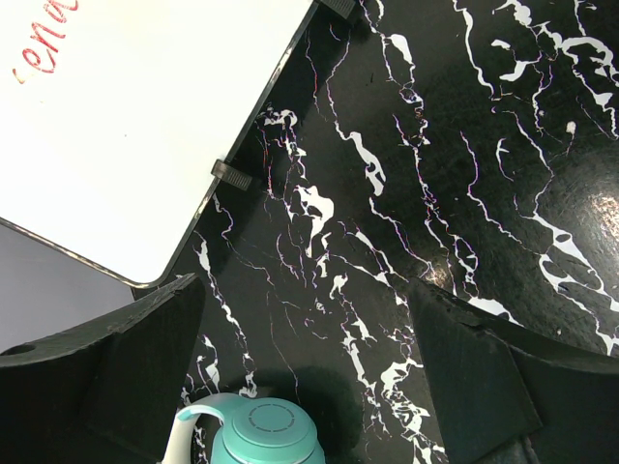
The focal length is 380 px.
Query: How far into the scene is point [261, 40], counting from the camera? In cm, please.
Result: Close to 26.9 centimetres.
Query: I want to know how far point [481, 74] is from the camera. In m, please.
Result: Estimated at 0.242 metres.
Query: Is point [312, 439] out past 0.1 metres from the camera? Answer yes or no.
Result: yes
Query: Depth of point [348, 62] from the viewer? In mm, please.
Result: Looks like 283 millimetres.
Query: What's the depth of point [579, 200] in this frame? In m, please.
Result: Maybe 0.220 metres.
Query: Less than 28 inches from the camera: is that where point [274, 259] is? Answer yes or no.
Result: yes
